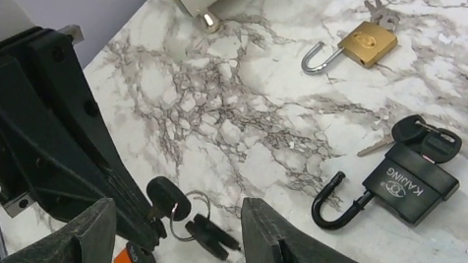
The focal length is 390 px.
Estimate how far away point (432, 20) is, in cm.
39.5
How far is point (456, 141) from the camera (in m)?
0.31
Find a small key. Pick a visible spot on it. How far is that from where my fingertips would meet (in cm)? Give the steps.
Where the fingertips would meet: at (178, 204), depth ≈ 14.9 cm
Small key: at (440, 147), depth ≈ 31.3 cm
Ahead = object depth - fingertip depth = 31.3 - 14.9 = 16.4 cm
Right of the fingertips ≈ 20.6 cm
Down from the fingertips ≈ -2.6 cm
Distance = √(ahead² + right² + down²) = √(16.4² + 20.6² + (-2.6)²) = 26.5 cm
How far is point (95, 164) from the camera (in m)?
0.21
